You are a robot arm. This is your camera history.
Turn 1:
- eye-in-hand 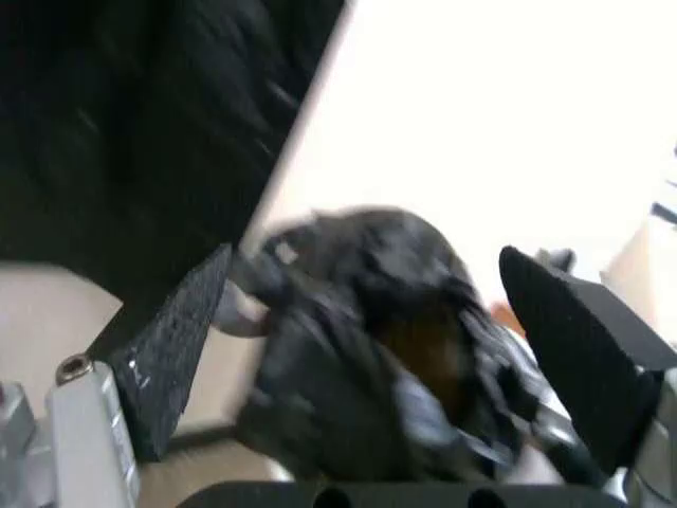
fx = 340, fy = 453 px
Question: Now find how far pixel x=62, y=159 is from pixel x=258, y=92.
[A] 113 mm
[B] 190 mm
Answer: B

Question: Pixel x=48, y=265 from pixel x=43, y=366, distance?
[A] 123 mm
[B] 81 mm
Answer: A

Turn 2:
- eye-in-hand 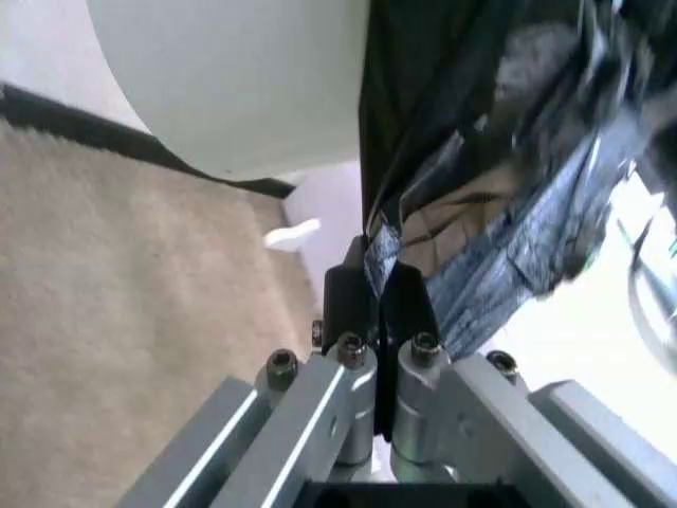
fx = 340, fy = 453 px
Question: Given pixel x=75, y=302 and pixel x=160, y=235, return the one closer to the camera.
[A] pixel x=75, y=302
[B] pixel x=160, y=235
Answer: A

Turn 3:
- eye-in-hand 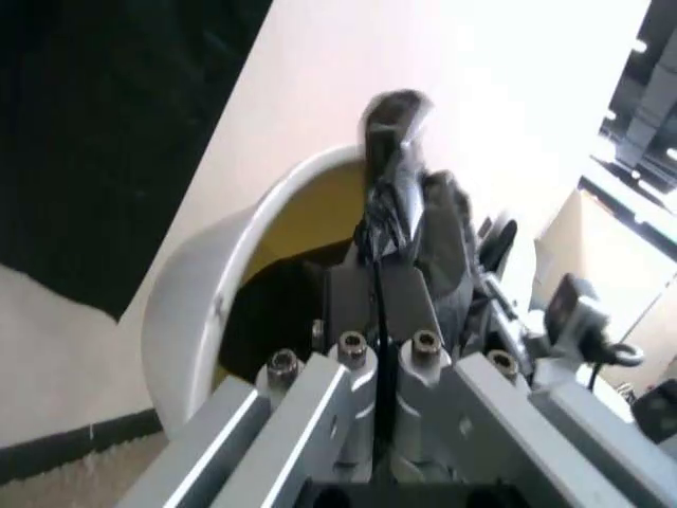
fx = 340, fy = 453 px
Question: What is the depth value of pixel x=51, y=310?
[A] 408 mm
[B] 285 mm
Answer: A

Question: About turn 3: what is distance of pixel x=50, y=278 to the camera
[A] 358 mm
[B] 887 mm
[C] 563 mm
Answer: A

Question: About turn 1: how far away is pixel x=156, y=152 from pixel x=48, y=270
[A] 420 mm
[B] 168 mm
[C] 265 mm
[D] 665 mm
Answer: B

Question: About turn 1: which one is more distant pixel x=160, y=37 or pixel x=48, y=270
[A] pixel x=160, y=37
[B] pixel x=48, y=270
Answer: B

